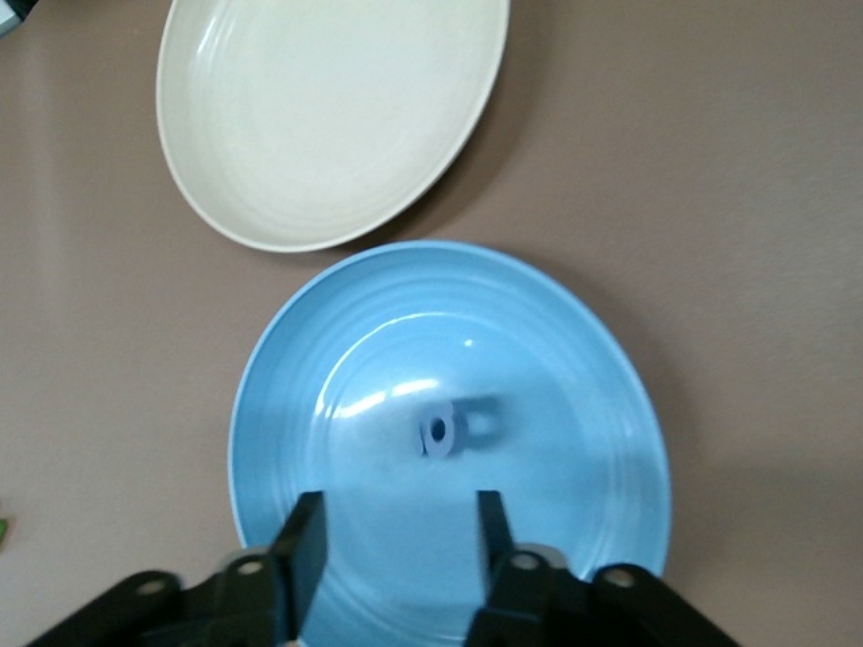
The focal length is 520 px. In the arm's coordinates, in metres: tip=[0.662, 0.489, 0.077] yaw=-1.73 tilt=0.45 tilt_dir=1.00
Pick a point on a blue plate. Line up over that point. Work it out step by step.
Blue plate: at (433, 374)
Spot straight below the gripper: (471, 471)
Error right in the picture ~ -0.018 m
Error up in the picture ~ 0.043 m
Picture right, in the arm's axes = (cos(yaw), sin(yaw)) = (cos(-1.73), sin(-1.73)) = (-0.159, -0.987)
Picture up, in the arm's axes = (-sin(yaw), cos(yaw)) = (0.987, -0.159)
Move = error right * picture right + error up * picture up = -0.018 * (-0.159, -0.987) + 0.043 * (0.987, -0.159) = (0.045, 0.011) m
New position = tip + move = (0.662, 0.489) + (0.045, 0.011) = (0.707, 0.500) m
Length of the move = sqrt(0.045**2 + 0.011**2) = 0.046 m
Lined up already (within 0.02 m)? 0.046 >= 0.02, so no
